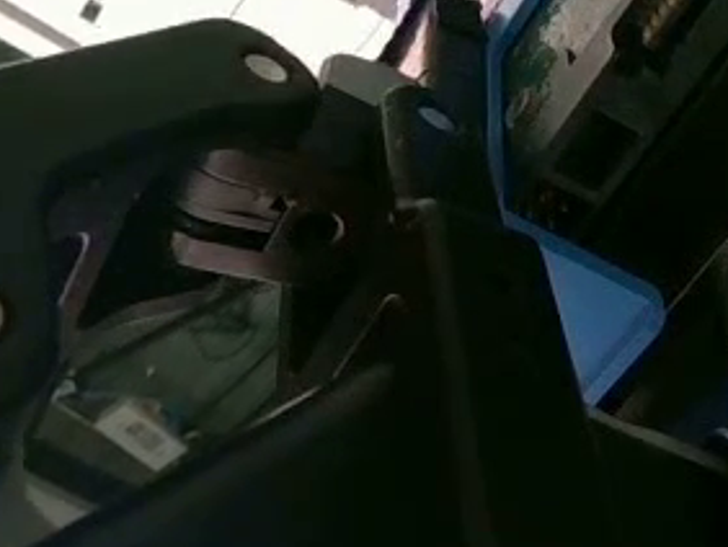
Prompt: Guess how far pixel 473,504 is from the lens. A rough figure will do.
Response: Close to 0.07 m.

Prompt: Which is more close to camera, pixel 434,331 or pixel 176,396?
Response: Closer: pixel 434,331

Prompt: What distance is there between pixel 287,225 and pixel 354,468? A rough figure will do.
Response: Around 0.04 m, point to point.

Prompt: In the actual world, pixel 434,331 is how far from pixel 450,32? A rough figure will do.
Response: Straight line: 0.08 m.

Prompt: distance from camera to pixel 450,32? A rough figure will do.
Response: 0.15 m, roughly.

Prompt: Is pixel 344,488 less than 0.03 m from the camera? (Y/N)
Response: N

